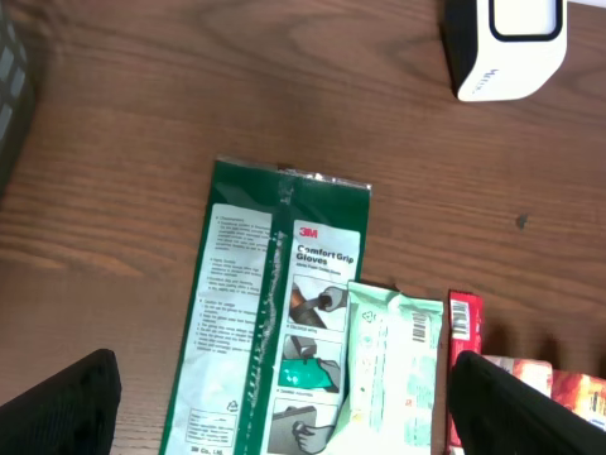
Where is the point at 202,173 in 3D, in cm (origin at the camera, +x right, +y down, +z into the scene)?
(-8.8, -4.7, 35.4)

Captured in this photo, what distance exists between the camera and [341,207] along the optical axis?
365mm

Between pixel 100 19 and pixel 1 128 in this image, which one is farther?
pixel 100 19

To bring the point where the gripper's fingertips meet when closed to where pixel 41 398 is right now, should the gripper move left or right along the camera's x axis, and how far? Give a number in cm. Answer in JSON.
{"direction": "left", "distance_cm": 3.9}

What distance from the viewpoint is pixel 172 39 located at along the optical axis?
0.380 metres

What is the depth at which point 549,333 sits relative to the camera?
37.6 cm

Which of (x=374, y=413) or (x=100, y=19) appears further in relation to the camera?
(x=100, y=19)

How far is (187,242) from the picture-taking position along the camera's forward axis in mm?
339

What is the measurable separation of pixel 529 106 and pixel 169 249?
38.5 cm

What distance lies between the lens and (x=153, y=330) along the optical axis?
31.8 centimetres

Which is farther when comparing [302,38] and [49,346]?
[302,38]

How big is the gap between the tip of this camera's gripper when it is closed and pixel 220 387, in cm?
23.3

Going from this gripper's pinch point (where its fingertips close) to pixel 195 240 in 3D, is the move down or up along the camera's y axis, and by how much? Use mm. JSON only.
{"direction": "up", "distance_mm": 23}

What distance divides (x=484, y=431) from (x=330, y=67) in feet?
1.234

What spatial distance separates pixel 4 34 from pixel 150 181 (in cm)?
14.1

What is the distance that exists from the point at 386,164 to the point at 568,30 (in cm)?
28.1

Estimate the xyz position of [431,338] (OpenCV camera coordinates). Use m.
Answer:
(0.103, 0.089, 0.337)

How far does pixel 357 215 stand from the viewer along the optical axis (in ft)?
1.204

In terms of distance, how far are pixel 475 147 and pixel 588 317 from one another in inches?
7.39

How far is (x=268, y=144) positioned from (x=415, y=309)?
191 millimetres

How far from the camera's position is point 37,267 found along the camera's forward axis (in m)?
0.312

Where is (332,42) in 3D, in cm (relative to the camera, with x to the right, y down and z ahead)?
(2.9, -18.5, 41.0)

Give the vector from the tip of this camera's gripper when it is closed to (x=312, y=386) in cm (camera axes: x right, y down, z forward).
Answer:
(1.3, 8.8, 22.0)

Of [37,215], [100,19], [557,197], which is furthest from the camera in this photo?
[557,197]

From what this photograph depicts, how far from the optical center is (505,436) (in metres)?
0.073

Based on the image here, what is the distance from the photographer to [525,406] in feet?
0.223

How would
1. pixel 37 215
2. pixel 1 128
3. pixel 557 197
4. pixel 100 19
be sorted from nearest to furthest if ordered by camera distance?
pixel 1 128
pixel 37 215
pixel 100 19
pixel 557 197
